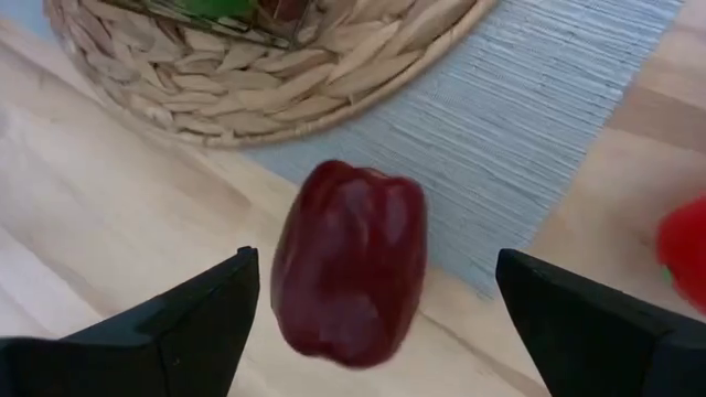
The dark red fruit at (351, 263), relative to the gripper: left side or right side?
=> Left.
Determine the axial distance between the fingertips and the dark red fruit at (351, 263). (in centimeters)
=> ~2.2 centimetres.
Please report the up or down distance, in the wrist camera image, between the gripper's pointing line and the dark red fruit at (351, 263). (in centimeters)
=> Down 1.3 centimetres.
